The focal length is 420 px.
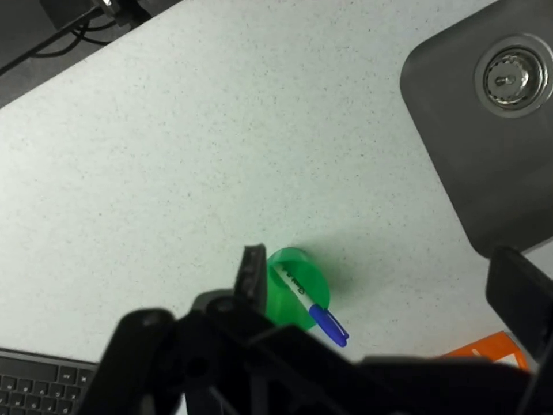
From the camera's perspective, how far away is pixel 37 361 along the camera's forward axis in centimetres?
51.9

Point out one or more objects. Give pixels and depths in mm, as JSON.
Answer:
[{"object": "pen", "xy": [311, 305], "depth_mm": 414}, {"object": "cup", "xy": [318, 282], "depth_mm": 432}]

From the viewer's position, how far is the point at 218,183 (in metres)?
0.471

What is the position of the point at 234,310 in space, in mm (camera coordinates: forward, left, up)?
(114, 11, -28)

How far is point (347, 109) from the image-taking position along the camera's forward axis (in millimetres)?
449

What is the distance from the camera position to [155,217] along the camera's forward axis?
1.580 feet

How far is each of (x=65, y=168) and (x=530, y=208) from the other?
519mm

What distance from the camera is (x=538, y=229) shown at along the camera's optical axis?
1.555 ft

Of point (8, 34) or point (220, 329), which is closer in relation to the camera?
point (220, 329)

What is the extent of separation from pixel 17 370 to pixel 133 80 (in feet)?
1.216

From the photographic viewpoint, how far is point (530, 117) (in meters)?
0.445

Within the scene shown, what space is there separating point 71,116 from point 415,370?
461 mm

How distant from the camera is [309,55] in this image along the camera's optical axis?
0.437m

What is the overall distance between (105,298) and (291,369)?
0.474m

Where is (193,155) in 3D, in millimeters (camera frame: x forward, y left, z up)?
(464, 90, 57)

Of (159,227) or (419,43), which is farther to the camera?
(159,227)

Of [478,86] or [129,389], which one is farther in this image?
[478,86]

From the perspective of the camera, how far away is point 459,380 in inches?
3.49
